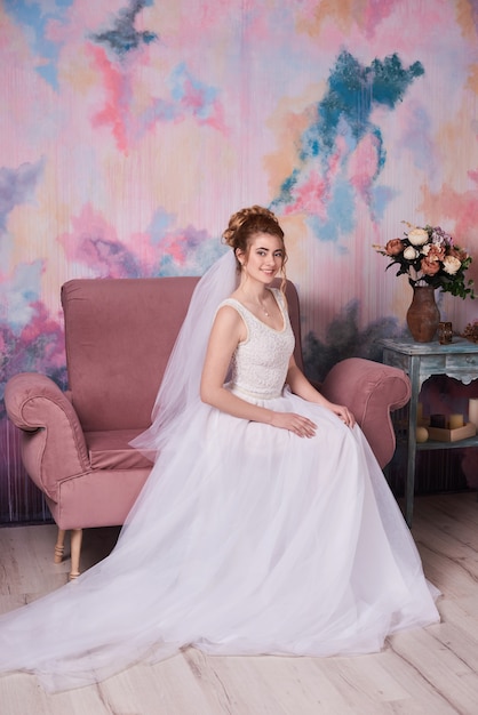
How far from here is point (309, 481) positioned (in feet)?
10.2

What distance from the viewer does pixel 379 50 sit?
4375 millimetres

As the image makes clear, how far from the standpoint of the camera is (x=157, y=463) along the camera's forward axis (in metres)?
3.27

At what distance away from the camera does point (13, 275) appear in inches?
159

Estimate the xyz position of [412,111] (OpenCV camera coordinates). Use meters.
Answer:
(0.86, -1.22, 4.48)

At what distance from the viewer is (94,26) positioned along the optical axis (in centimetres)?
400

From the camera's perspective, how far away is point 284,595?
2982 millimetres

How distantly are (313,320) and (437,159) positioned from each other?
1028mm

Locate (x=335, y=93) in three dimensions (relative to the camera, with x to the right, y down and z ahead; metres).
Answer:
(0.46, -1.27, 4.35)

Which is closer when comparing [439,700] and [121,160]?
[439,700]

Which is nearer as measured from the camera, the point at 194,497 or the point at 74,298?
the point at 194,497

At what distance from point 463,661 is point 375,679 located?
0.31 m

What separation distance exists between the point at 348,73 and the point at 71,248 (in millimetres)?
1573

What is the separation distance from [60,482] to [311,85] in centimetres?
226

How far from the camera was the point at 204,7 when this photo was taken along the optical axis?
4.11 m

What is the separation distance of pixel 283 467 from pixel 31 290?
1.60 meters

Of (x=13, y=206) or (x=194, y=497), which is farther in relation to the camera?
(x=13, y=206)

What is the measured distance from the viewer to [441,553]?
148 inches

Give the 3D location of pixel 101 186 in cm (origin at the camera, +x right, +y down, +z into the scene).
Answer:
(-62, -77, 409)

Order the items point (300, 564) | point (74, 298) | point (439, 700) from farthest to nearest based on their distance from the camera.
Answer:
1. point (74, 298)
2. point (300, 564)
3. point (439, 700)

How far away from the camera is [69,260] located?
411 centimetres

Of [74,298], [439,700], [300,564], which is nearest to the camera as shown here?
[439,700]

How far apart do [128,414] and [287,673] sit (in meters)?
1.50
